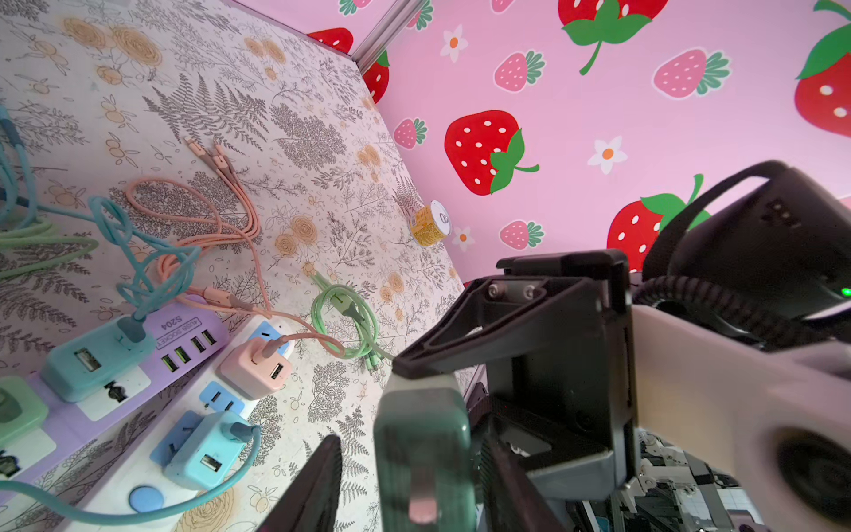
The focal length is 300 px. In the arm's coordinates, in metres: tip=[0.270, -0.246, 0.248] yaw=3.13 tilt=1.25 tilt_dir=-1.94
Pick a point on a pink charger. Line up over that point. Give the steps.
Pink charger: at (252, 368)
Spot straight below the gripper: (410, 451)
Error right in the picture ≈ 0.002 m
Error up in the picture ≈ 0.069 m
Picture right, in the arm's axes = (cos(yaw), sin(yaw)) = (cos(3.13), sin(3.13)) = (-1.000, 0.012)
Picture up, in the arm's axes = (-sin(yaw), cos(yaw)) = (-0.012, -1.000)
Move = error right × picture right + error up × picture up = 0.002 × (-1.000, 0.012) + 0.069 × (-0.012, -1.000) = (-0.003, -0.069) m
Target = tip + move = (0.270, -0.246) + (-0.003, -0.069) = (0.267, -0.315) m
Distance to move = √((-0.003)² + (-0.069)²) = 0.069 m
Lined up before moving (within 0.02 m)? 0.069 ≥ 0.02, so no
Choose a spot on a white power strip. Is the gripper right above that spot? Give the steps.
White power strip: at (208, 394)
Spot straight below the gripper: (410, 451)
Error right in the picture ≈ -0.010 m
Error up in the picture ≈ 0.059 m
Picture right, in the arm's axes = (cos(yaw), sin(yaw)) = (cos(3.13), sin(3.13)) = (-1.000, 0.012)
Picture up, in the arm's axes = (-sin(yaw), cos(yaw)) = (-0.012, -1.000)
Move = error right × picture right + error up × picture up = -0.010 × (-1.000, 0.012) + 0.059 × (-0.012, -1.000) = (0.009, -0.059) m
Target = tip + move = (0.270, -0.246) + (0.009, -0.059) = (0.279, -0.305) m
Distance to move = √(0.009² + (-0.059)²) = 0.060 m
Lined up (within 0.02 m)? 0.060 ≥ 0.02, so no
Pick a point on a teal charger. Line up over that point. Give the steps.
Teal charger: at (84, 364)
Spot straight below the gripper: (410, 451)
Error right in the picture ≈ -0.085 m
Error up in the picture ≈ 0.048 m
Picture right, in the arm's axes = (cos(yaw), sin(yaw)) = (cos(3.13), sin(3.13)) = (-1.000, 0.012)
Picture up, in the arm's axes = (-sin(yaw), cos(yaw)) = (-0.012, -1.000)
Move = error right × picture right + error up × picture up = -0.085 × (-1.000, 0.012) + 0.048 × (-0.012, -1.000) = (0.084, -0.049) m
Target = tip + move = (0.270, -0.246) + (0.084, -0.049) = (0.354, -0.295) m
Distance to move = √(0.084² + (-0.049)²) = 0.097 m
Lined up before moving (within 0.02 m)? 0.097 ≥ 0.02, so no
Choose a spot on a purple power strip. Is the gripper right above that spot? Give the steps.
Purple power strip: at (178, 324)
Spot straight below the gripper: (410, 451)
Error right in the picture ≈ -0.048 m
Error up in the picture ≈ 0.100 m
Picture right, in the arm's axes = (cos(yaw), sin(yaw)) = (cos(3.13), sin(3.13)) = (-1.000, 0.012)
Picture up, in the arm's axes = (-sin(yaw), cos(yaw)) = (-0.012, -1.000)
Move = error right × picture right + error up × picture up = -0.048 × (-1.000, 0.012) + 0.100 × (-0.012, -1.000) = (0.047, -0.101) m
Target = tip + move = (0.270, -0.246) + (0.047, -0.101) = (0.317, -0.347) m
Distance to move = √(0.047² + (-0.101)²) = 0.111 m
Lined up (within 0.02 m)? 0.111 ≥ 0.02, so no
